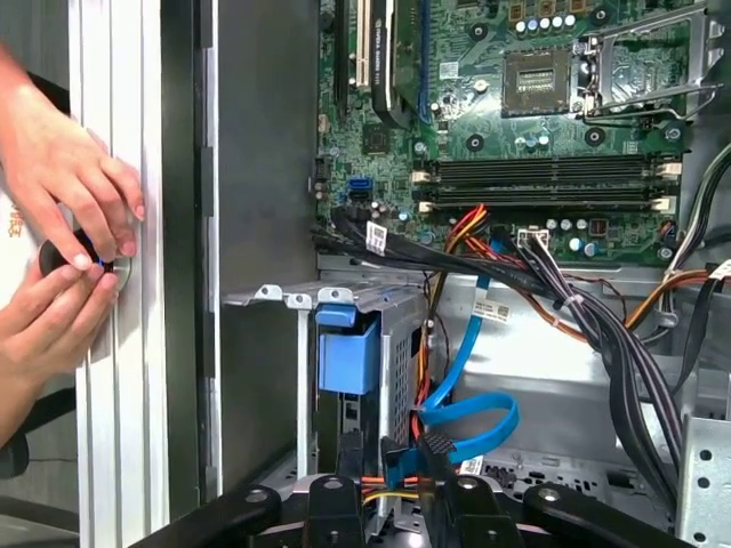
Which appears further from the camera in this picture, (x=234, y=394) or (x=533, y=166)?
(x=533, y=166)

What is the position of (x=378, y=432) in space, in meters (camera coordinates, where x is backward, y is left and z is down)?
(-0.215, -0.008, 0.073)

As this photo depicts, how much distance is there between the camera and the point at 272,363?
30.6cm

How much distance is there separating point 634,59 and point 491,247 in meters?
0.145

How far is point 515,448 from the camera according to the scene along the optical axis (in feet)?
1.096

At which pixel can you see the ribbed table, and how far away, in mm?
[115, 400], 471 mm

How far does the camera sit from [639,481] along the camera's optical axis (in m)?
0.302

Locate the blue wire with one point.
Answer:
(493, 401)

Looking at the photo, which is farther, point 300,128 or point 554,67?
point 300,128

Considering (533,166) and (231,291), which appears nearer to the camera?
(231,291)

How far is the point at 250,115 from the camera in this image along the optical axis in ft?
0.849

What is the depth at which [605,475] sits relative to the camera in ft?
1.015

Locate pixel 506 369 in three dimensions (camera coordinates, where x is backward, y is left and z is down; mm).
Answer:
(-332, -106, 66)

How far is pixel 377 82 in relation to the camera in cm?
26.3

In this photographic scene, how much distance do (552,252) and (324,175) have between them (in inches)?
6.74

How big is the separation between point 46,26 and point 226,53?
171.5cm

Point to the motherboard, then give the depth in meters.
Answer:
[548,127], 0.296 meters

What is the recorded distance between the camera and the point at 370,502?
21.3 centimetres

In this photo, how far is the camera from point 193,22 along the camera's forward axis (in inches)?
7.84

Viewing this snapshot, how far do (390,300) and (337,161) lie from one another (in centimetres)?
15.6
